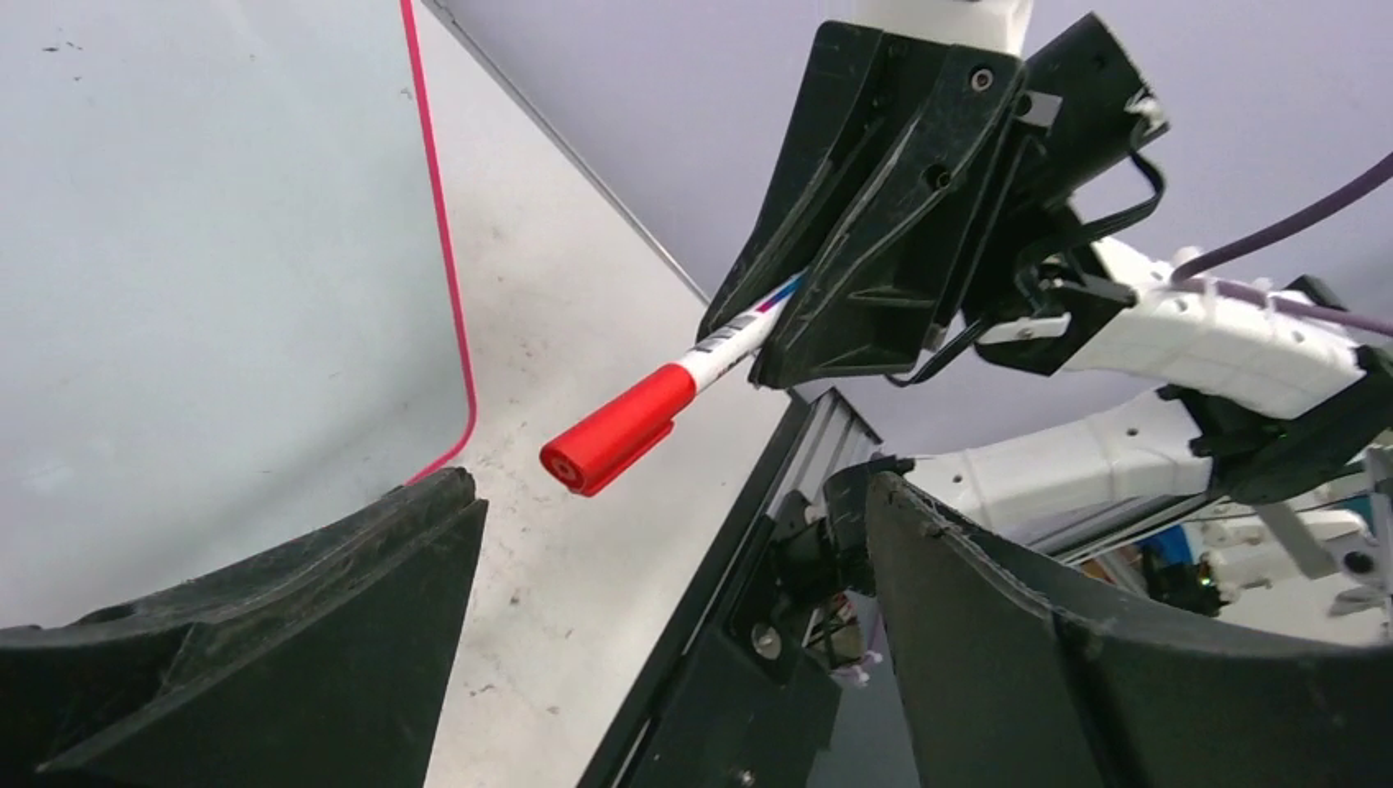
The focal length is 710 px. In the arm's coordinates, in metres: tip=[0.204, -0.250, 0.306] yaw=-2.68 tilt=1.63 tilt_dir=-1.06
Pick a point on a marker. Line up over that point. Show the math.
Marker: at (592, 452)
Spot straight below the gripper: below the picture
Error right in the picture ≈ -0.020 m
Error up in the picture ≈ -0.004 m
Picture right, in the arm's axes = (cos(yaw), sin(yaw)) = (cos(-2.68), sin(-2.68)) = (-0.895, -0.445)
Picture up, in the arm's axes = (-sin(yaw), cos(yaw)) = (0.445, -0.895)
Move = error right · picture right + error up · picture up = -0.020 · (-0.895, -0.445) + (-0.004) · (0.445, -0.895) = (0.016, 0.012) m
New position = tip + move = (0.204, -0.250) + (0.016, 0.012) = (0.220, -0.238) m
Distance to move = √(0.016² + 0.012²) = 0.02000 m
Lined up before moving (within 0.02 m)? 0.02000 ≥ 0.02, so no
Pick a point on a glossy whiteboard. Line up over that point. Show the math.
Glossy whiteboard: at (234, 360)
Spot straight below the gripper: below the picture
Error right in the picture ≈ -0.093 m
Error up in the picture ≈ 0.112 m
Picture right, in the arm's axes = (cos(yaw), sin(yaw)) = (cos(-2.68), sin(-2.68)) = (-0.895, -0.445)
Picture up, in the arm's axes = (-sin(yaw), cos(yaw)) = (0.445, -0.895)
Move = error right · picture right + error up · picture up = -0.093 · (-0.895, -0.445) + 0.112 · (0.445, -0.895) = (0.133, -0.059) m
New position = tip + move = (0.204, -0.250) + (0.133, -0.059) = (0.337, -0.309) m
Distance to move = √(0.133² + (-0.059)²) = 0.145 m
Lined up before moving (within 0.02 m)? 0.145 ≥ 0.02, so no
